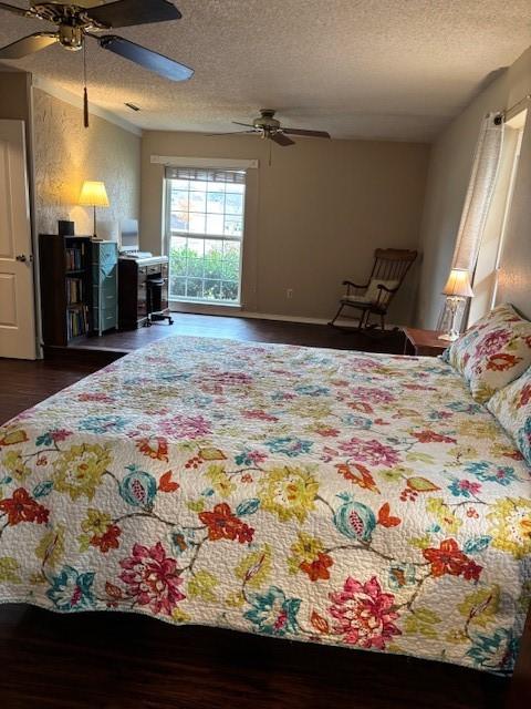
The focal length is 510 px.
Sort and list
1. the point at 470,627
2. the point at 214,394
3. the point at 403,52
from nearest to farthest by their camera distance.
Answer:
the point at 470,627 < the point at 214,394 < the point at 403,52

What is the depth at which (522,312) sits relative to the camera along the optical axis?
254cm

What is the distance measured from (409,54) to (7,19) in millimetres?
2362

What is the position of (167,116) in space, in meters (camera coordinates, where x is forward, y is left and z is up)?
(5.46, 1.06, 2.56)

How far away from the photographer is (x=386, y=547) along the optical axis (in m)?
1.28

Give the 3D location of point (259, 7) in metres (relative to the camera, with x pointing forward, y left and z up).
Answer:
(2.53, 0.03, 1.73)

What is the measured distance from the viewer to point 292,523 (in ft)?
4.27

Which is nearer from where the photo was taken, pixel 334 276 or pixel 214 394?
pixel 214 394

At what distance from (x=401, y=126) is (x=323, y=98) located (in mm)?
1370

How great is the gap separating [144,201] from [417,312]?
3784mm

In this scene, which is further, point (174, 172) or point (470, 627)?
point (174, 172)

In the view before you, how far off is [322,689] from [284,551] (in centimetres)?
44

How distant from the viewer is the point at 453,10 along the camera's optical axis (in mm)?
2438

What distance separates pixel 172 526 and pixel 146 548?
0.10 m

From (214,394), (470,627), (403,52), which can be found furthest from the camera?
(403,52)

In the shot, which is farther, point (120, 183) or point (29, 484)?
point (120, 183)

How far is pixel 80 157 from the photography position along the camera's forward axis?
195 inches

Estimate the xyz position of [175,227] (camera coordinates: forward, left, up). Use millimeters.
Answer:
(6785, 1210, 1700)

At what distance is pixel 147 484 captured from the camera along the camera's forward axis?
4.48 ft

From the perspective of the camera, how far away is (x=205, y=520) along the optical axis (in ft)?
4.38

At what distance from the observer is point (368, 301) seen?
5863 mm

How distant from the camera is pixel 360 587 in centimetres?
130

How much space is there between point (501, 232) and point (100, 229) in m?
4.05
